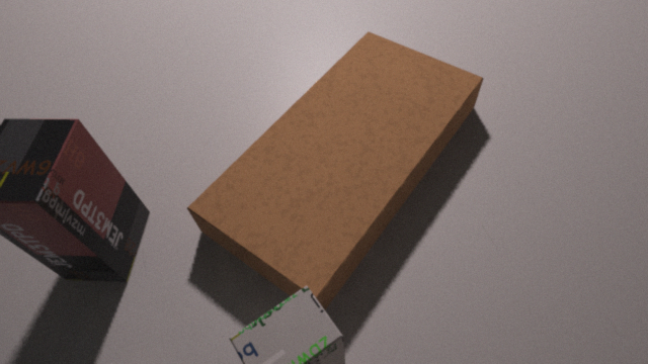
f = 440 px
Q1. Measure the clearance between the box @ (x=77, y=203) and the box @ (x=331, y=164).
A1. About 0.043 meters.

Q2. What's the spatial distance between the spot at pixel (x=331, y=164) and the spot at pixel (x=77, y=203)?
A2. About 0.157 meters.

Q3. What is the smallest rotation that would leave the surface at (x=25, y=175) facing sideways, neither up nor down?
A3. About 90°.

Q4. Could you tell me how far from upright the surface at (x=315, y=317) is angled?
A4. About 90°.

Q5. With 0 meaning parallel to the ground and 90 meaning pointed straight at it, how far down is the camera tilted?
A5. About 56°.

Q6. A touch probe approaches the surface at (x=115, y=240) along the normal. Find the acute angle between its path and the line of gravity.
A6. About 90°.

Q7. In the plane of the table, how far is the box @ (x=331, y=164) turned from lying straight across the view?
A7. About 53°.

